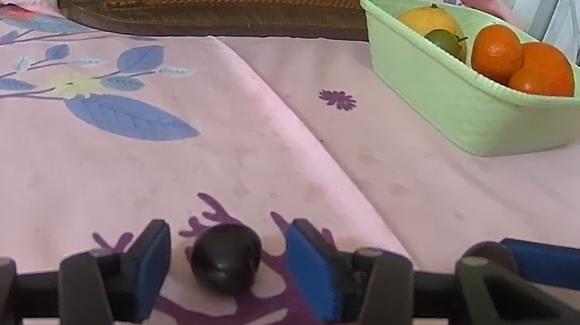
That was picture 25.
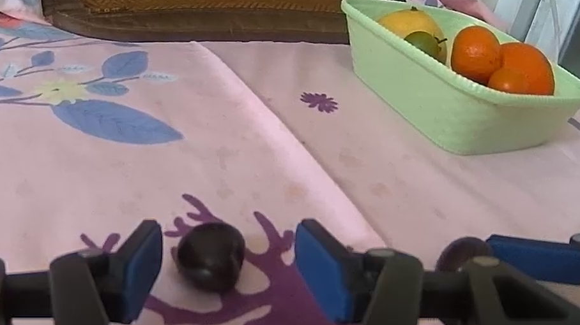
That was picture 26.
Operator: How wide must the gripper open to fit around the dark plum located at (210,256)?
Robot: 0.024 m
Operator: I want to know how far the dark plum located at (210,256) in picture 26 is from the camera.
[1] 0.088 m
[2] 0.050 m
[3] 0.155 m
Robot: [3]
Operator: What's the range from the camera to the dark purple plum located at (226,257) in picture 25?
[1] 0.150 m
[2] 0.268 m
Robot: [1]
